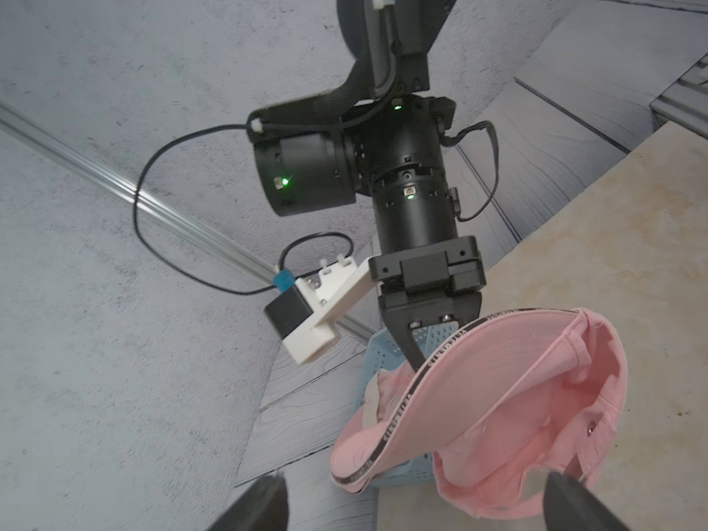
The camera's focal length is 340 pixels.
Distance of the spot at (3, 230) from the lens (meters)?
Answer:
around 0.566 m
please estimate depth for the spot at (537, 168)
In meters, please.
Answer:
around 0.588 m
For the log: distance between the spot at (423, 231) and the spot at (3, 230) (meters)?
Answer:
around 0.637 m
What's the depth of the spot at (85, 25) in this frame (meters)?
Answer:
around 0.586 m
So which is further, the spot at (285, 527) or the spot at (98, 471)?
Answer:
the spot at (98, 471)
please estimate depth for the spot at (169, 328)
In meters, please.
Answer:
around 0.612 m
